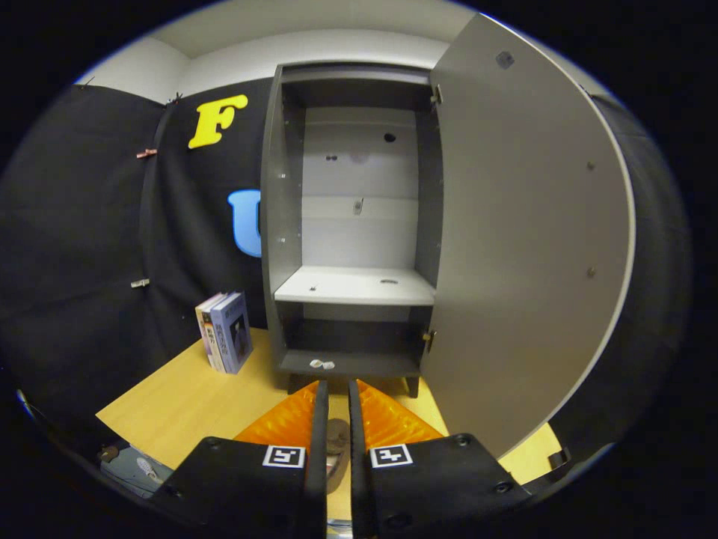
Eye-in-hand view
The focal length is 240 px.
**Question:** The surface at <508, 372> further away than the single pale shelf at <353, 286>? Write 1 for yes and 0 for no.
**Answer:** 0

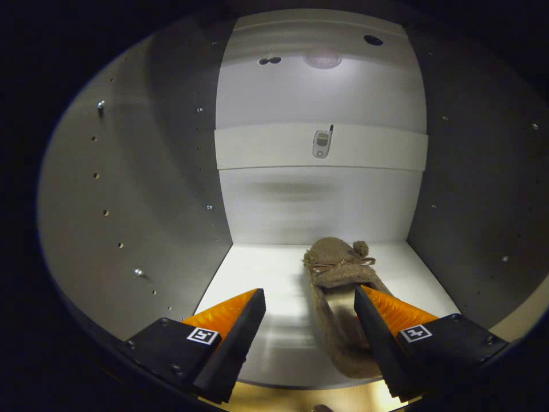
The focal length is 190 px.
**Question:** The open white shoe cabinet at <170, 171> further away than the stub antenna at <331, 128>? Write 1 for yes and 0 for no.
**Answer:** 0

